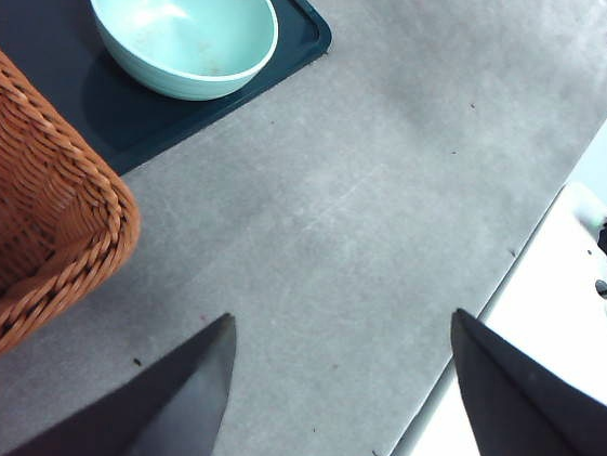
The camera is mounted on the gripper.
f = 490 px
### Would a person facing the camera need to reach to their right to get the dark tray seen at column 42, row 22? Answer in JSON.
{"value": "yes"}

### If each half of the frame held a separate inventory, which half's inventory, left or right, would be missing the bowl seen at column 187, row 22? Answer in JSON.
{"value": "right"}

